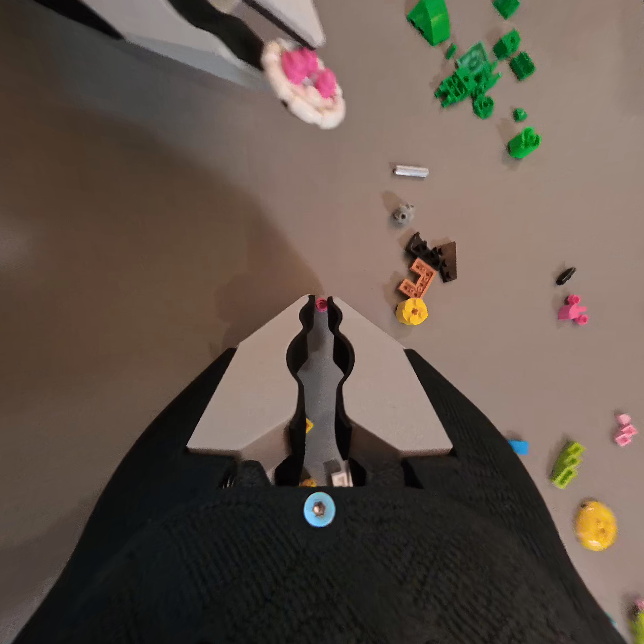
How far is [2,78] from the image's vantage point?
13.2 centimetres

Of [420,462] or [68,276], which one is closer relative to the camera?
[420,462]

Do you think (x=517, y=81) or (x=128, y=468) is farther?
(x=517, y=81)

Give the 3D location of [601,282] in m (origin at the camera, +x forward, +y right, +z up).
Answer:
(0.207, 0.214, 0.030)

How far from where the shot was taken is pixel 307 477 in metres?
0.151

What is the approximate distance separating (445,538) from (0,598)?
0.642ft

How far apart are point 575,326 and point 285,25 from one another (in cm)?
24.8

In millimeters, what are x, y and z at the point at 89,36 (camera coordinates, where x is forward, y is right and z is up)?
(141, -122, 150)

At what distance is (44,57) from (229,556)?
0.232 m

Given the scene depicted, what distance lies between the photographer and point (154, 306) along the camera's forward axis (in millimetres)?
140

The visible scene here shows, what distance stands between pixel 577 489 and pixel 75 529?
0.303m

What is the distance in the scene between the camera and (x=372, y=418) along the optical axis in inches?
2.81

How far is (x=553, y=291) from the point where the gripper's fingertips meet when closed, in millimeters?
175

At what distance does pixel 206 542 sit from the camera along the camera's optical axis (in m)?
0.046

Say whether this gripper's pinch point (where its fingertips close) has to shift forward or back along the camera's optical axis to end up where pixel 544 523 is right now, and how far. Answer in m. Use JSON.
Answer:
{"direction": "back", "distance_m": 0.102}

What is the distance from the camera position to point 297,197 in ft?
0.526

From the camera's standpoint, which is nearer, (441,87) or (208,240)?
(208,240)

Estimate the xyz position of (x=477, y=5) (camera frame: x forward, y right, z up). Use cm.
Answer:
(19.7, 11.4, 23.1)

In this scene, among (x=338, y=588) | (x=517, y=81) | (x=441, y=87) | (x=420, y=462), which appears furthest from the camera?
(x=517, y=81)

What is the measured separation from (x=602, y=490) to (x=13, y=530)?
0.350 metres

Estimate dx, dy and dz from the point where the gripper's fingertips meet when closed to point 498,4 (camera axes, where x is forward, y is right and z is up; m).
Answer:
(0.045, 0.130, 0.220)

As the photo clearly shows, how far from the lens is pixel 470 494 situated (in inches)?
2.19

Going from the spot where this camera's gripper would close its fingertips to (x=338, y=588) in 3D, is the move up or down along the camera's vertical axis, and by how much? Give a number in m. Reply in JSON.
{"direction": "down", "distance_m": 0.054}

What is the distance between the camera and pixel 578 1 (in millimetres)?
219

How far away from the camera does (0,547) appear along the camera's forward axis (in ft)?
0.392

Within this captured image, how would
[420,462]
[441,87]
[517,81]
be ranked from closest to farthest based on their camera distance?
1. [420,462]
2. [441,87]
3. [517,81]

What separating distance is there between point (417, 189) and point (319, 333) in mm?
116
